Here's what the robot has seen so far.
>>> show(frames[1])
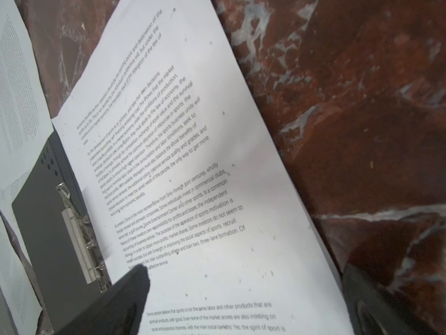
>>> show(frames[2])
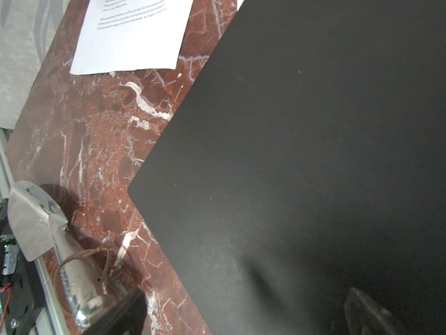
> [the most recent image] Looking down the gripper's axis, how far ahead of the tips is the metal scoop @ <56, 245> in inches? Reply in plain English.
That'd be 4.1 inches.
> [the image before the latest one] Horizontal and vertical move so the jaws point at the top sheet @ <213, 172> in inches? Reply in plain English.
I'd say 0.7 inches to the left and 1.0 inches up.
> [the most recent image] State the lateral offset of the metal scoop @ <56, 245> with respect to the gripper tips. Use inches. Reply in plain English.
7.7 inches to the left or so.
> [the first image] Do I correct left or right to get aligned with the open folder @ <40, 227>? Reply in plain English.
I'd say left.
